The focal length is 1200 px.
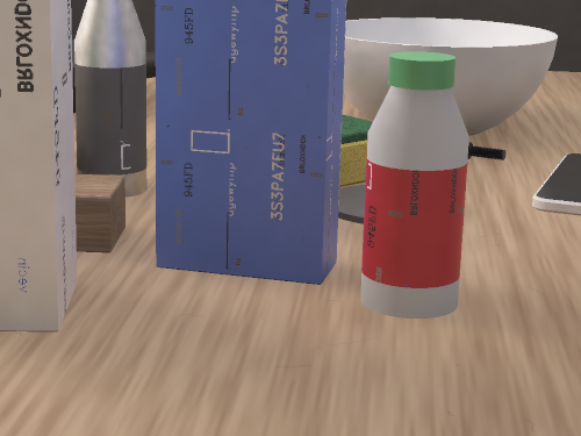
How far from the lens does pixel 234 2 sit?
57.8cm

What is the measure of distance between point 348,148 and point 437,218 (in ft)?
0.810

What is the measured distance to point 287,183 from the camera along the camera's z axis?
595 millimetres

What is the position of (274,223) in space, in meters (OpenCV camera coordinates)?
(-0.008, 0.003, 0.602)

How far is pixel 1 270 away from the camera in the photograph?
0.523 metres

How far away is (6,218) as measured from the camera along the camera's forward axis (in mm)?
517

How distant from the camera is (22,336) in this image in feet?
1.728

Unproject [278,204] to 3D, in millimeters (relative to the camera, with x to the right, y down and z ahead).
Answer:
(-6, -7, 599)

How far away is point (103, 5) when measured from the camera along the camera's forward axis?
73.1 centimetres

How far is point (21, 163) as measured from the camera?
1.675 feet

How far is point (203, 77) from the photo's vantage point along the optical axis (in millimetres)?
591

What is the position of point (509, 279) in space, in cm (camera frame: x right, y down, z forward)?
(11.2, 3.2, 62.3)

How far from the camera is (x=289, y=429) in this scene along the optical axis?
447 mm

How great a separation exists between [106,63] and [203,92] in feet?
0.523
